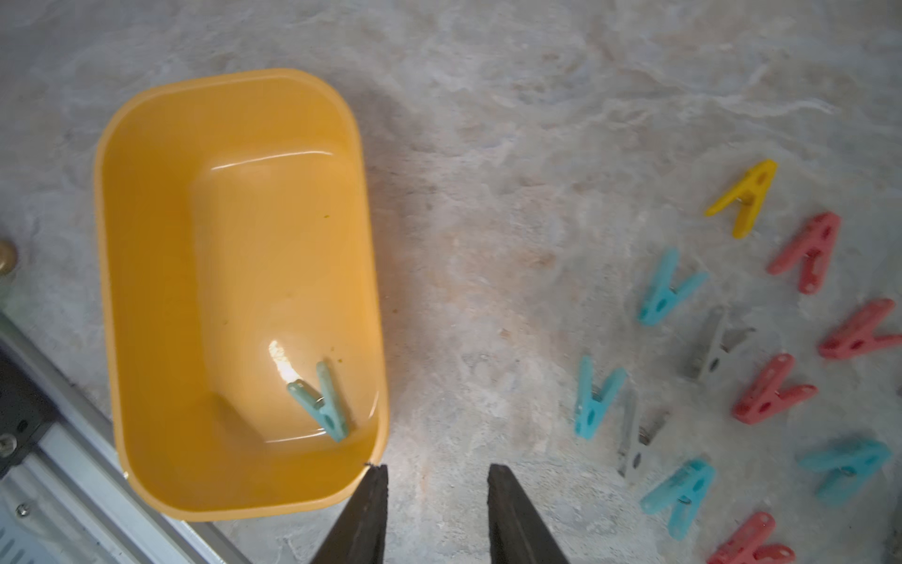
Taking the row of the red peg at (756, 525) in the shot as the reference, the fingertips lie above it.
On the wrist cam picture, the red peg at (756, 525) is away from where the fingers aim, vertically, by 15.7 cm down.
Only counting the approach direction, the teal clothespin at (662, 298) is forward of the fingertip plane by 14.8 cm.
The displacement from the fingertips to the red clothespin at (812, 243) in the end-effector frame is 27.2 cm to the right, 1.9 cm up and 16.3 cm forward.
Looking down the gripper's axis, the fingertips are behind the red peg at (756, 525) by 7.9 cm.
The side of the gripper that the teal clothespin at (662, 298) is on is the right.
